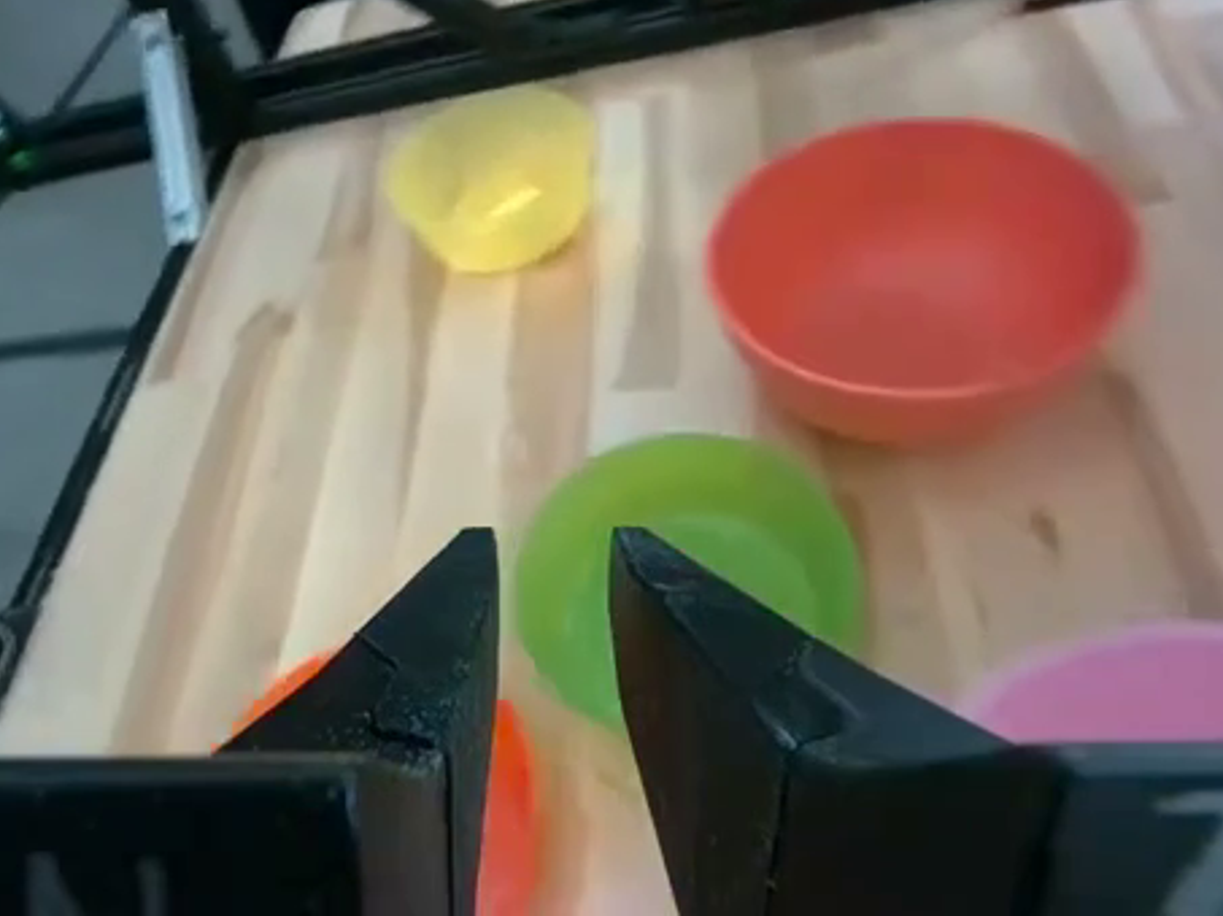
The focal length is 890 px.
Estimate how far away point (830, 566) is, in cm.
33.1
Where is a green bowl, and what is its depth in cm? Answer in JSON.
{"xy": [716, 493], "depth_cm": 35.4}
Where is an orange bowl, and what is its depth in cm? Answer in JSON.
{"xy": [927, 244], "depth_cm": 38.3}
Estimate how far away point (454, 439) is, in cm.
42.8
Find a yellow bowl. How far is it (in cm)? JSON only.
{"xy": [487, 174], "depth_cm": 52.2}
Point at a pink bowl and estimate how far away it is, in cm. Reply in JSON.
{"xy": [1173, 682], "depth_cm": 23.0}
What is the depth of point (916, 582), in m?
0.323
